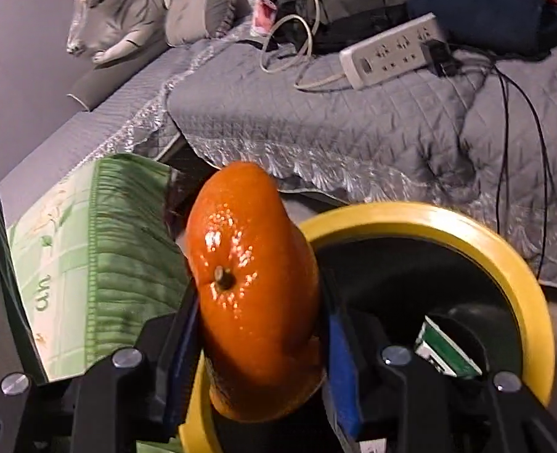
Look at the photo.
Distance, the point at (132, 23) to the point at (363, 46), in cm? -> 160.9 centimetres
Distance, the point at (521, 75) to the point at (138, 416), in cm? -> 63.0 centimetres
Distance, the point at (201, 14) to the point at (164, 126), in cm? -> 60.9 centimetres
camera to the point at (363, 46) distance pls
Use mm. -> 595 millimetres
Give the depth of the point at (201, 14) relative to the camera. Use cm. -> 142.5 centimetres
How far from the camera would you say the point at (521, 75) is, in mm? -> 466 millimetres
